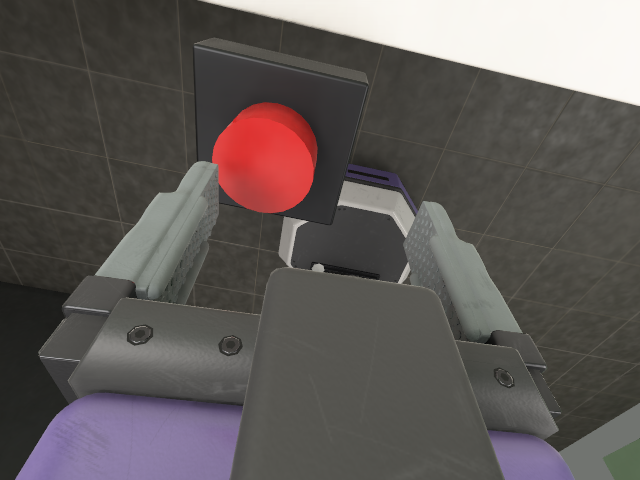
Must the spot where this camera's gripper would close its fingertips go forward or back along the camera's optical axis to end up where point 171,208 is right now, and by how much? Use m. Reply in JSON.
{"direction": "back", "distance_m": 0.046}

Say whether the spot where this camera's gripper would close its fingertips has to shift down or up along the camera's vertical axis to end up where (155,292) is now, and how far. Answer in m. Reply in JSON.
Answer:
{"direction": "down", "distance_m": 0.030}

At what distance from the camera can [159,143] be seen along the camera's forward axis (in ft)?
3.86

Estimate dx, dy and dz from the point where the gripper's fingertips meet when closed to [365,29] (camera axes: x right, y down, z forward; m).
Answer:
(0.025, -0.099, 0.019)

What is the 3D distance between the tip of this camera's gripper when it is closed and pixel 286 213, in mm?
60

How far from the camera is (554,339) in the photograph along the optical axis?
168.2 centimetres

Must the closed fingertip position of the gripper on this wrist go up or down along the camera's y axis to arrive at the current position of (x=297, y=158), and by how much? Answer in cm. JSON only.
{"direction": "up", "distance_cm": 2.5}

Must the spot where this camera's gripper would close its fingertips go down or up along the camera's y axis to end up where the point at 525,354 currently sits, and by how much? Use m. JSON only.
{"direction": "down", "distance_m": 0.048}

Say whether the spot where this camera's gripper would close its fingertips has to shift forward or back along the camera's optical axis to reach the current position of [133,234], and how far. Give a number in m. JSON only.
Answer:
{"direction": "back", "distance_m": 0.058}

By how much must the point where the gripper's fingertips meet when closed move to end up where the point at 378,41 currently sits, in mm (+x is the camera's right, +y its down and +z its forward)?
(33, -94, 22)

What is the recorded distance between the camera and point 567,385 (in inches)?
75.67

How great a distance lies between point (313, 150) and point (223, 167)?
4.7 centimetres

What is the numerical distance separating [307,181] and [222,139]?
0.05 metres

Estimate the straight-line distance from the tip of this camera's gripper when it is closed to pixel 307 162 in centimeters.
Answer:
2.4

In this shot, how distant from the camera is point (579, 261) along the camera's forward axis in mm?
1373

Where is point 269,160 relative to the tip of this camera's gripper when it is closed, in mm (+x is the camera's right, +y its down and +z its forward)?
(-25, -24, 5)

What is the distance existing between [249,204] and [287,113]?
0.170ft

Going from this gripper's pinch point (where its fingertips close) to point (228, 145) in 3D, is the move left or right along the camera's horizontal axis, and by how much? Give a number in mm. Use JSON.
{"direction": "left", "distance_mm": 44}

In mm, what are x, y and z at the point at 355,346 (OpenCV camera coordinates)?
(5, 15, 46)

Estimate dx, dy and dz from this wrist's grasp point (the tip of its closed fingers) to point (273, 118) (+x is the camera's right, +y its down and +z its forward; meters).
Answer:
(-0.021, -0.041, -0.004)
